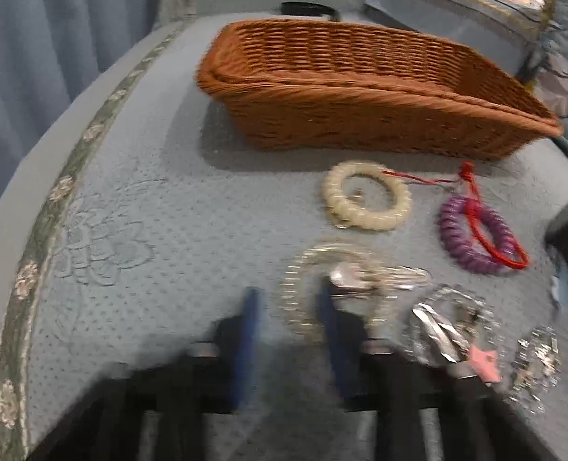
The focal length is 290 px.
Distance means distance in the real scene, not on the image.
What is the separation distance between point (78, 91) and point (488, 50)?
2.807ft

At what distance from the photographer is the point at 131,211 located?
16.4 cm

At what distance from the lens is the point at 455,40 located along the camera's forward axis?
451 mm

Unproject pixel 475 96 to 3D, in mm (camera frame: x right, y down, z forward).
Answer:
(213, -148, 243)

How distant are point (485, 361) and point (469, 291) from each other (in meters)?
0.044

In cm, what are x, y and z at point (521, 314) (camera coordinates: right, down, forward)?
(13.4, 4.9, 11.7)

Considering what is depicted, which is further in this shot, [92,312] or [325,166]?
[325,166]

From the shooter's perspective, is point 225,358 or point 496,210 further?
point 496,210

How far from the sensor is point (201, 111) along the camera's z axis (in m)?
0.238

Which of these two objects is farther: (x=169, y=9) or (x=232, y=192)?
(x=169, y=9)

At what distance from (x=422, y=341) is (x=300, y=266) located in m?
0.069

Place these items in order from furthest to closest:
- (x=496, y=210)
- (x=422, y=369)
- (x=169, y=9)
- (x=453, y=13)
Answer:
1. (x=169, y=9)
2. (x=453, y=13)
3. (x=496, y=210)
4. (x=422, y=369)

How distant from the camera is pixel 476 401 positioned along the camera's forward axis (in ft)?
0.163

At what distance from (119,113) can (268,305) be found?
0.863ft

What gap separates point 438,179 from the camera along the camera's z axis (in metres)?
0.179

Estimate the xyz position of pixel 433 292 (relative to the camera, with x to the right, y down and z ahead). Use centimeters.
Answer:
(7.6, 3.2, 13.0)

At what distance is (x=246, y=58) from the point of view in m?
0.247

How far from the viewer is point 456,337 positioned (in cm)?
11.4

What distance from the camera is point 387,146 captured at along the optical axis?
7.57 inches

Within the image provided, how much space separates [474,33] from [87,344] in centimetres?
74.1

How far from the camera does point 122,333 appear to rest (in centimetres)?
11.6

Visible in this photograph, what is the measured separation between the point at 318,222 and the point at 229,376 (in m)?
0.103

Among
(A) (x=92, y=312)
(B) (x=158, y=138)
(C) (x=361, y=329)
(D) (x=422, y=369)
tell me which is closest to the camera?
(D) (x=422, y=369)
